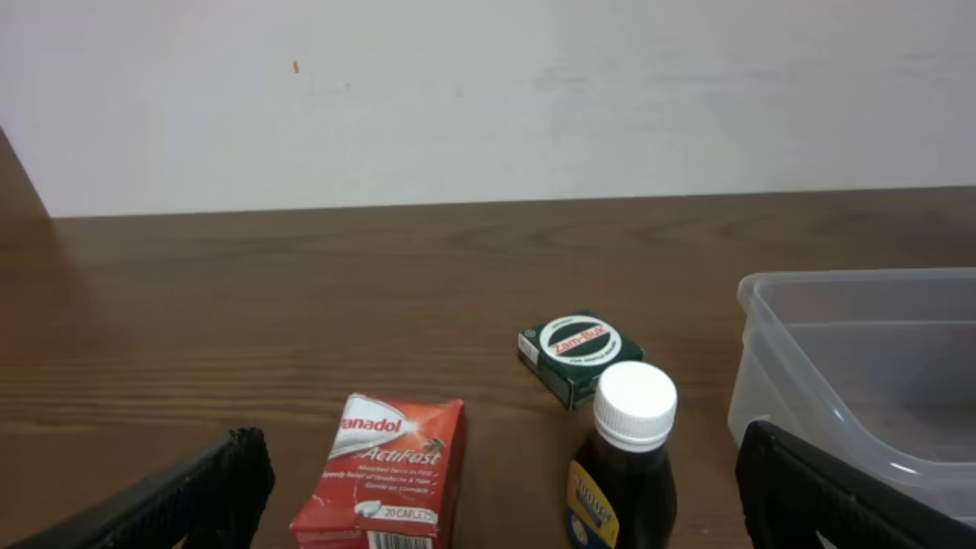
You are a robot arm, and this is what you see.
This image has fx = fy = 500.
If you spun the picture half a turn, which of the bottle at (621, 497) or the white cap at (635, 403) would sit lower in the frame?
the white cap
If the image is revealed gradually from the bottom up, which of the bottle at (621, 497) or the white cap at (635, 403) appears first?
the bottle
